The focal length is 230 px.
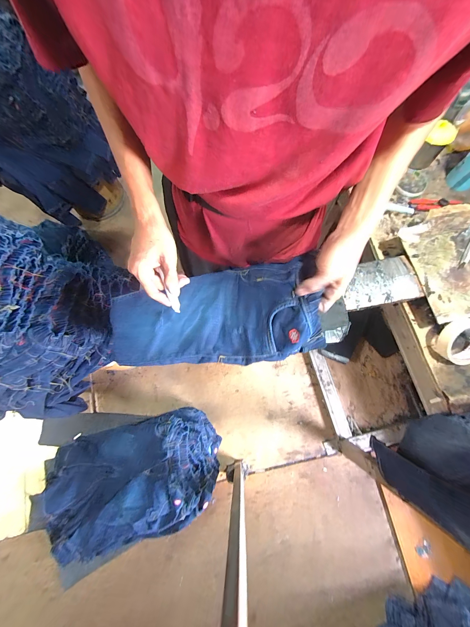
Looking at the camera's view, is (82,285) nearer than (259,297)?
No

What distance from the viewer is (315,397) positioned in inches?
49.39

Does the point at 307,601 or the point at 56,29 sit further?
the point at 307,601

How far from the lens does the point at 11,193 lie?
1.899 meters

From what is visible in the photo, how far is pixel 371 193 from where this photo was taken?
34.0 centimetres

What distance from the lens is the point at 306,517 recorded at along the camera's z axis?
1.133 metres

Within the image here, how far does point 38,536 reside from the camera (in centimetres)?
121.2

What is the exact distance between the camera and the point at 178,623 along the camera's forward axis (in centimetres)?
106.4

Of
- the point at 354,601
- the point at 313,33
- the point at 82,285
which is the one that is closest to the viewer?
the point at 313,33

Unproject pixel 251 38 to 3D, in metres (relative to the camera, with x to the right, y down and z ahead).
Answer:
(0.012, -0.198, 0.168)

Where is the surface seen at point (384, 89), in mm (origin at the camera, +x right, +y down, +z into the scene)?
(123, -184, 191)

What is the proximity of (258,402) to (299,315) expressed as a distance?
1.014 m

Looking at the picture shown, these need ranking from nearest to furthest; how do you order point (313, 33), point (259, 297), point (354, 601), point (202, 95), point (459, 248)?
1. point (313, 33)
2. point (202, 95)
3. point (259, 297)
4. point (459, 248)
5. point (354, 601)

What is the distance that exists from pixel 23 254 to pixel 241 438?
3.941 feet

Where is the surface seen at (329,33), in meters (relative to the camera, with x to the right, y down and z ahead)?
(0.066, -0.194, 0.161)

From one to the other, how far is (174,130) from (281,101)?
115 millimetres

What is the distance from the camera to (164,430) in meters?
0.950

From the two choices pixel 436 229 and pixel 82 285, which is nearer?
pixel 436 229

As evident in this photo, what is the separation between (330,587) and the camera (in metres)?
1.059

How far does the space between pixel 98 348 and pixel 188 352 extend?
513 millimetres

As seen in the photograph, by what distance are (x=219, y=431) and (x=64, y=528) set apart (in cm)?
81.5

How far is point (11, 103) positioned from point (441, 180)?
165.4 cm

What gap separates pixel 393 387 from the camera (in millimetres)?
1232
